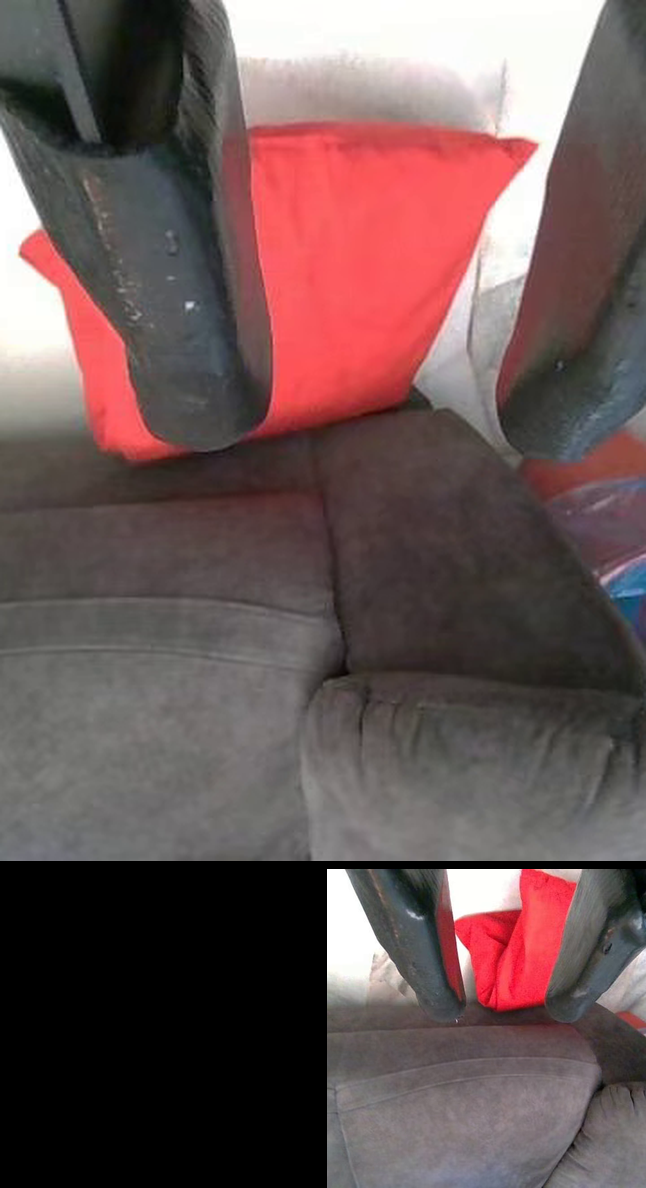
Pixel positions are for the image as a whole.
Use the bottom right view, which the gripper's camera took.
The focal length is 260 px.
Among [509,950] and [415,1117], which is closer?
[415,1117]

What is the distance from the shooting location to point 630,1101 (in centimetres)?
46.2

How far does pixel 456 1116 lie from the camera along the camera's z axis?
0.482 metres

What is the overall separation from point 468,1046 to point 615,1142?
1.124 ft

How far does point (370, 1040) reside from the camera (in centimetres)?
53.6

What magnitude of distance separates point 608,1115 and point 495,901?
1.868 feet

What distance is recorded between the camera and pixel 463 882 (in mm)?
636

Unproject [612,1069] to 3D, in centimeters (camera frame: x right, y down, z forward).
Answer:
(27.5, 9.0, 55.7)

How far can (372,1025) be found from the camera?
61.0 cm

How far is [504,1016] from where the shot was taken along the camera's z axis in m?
0.691

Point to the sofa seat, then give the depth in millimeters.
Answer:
(448, 1095), 480 millimeters

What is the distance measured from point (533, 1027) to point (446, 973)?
0.557 m

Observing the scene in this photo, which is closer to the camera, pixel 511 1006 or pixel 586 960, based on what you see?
pixel 586 960

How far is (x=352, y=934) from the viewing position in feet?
2.185

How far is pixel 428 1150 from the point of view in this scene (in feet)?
1.621

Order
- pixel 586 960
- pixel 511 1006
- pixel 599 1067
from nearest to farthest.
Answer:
1. pixel 586 960
2. pixel 599 1067
3. pixel 511 1006

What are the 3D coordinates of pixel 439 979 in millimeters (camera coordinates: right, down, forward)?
(-12, -13, 71)

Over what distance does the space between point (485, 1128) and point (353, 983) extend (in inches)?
21.23
